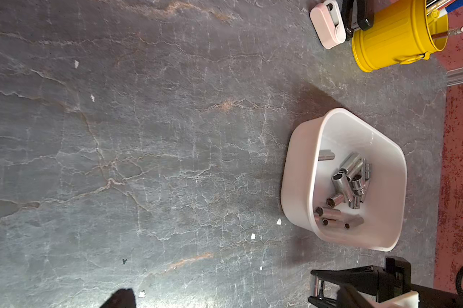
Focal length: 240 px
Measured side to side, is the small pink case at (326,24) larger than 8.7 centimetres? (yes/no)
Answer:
No
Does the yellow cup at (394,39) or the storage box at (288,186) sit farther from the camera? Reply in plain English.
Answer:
Between the yellow cup at (394,39) and the storage box at (288,186), the object deeper in the scene is the yellow cup.
